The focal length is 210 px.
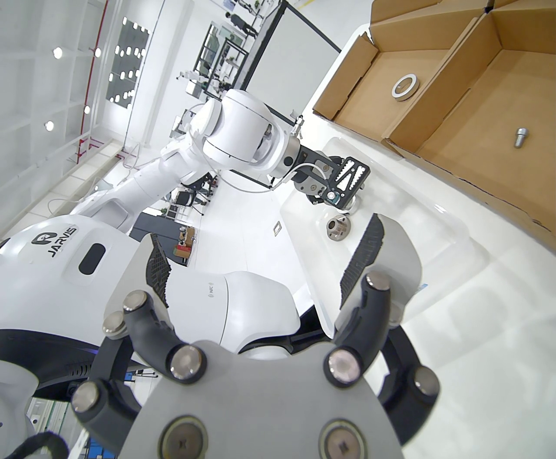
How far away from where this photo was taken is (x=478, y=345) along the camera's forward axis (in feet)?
0.66

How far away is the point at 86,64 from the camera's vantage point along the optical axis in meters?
4.45

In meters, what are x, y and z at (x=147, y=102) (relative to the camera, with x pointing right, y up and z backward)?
(-3.097, 3.042, -5.338)

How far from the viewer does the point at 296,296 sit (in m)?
1.00

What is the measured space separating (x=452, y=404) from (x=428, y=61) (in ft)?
1.80

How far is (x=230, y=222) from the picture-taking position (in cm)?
360.3

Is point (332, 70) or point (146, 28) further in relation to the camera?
point (146, 28)

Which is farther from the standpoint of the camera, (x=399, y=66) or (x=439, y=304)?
(x=399, y=66)

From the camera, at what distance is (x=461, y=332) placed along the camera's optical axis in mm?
218

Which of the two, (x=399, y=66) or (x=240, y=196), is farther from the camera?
(x=240, y=196)

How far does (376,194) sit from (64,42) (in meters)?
6.26

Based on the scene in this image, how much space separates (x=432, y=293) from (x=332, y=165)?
0.712 feet

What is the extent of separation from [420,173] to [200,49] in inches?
248.47

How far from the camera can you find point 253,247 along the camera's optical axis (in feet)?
8.51

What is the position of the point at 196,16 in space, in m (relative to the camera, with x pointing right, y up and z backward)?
(-1.605, 4.685, -4.584)

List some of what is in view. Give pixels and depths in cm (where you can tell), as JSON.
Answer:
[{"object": "bushing", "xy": [338, 227], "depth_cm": 41.4}, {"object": "silver ring", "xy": [405, 86]}]

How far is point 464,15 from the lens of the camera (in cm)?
27.0

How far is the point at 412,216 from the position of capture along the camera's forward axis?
0.32m
